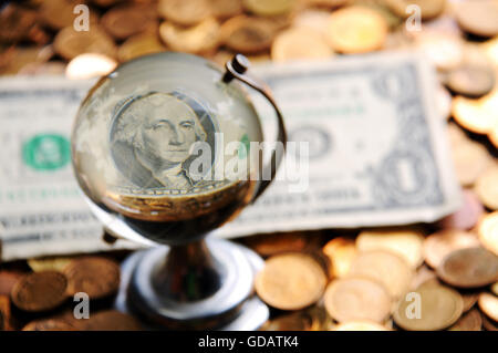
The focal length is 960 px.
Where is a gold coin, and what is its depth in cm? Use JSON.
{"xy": [290, 281], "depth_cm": 25.7}
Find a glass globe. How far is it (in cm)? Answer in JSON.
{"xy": [165, 149], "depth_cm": 21.8}
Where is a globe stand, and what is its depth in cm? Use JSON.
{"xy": [194, 287], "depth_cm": 25.1}
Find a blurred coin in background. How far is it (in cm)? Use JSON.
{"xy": [356, 30], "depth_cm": 32.0}
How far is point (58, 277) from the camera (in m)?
0.260
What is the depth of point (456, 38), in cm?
32.2
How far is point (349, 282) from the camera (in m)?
0.256
